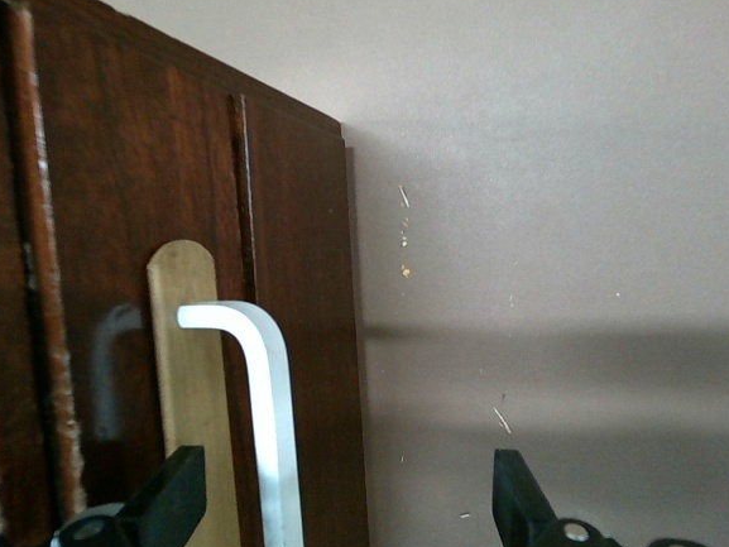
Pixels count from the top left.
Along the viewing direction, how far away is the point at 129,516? 4.6 in
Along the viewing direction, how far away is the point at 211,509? 6.3 in
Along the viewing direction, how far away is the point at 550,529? 4.1 in
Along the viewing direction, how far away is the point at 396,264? 11.4 in
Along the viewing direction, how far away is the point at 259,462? 5.8 in
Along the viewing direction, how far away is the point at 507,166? 10.3 in
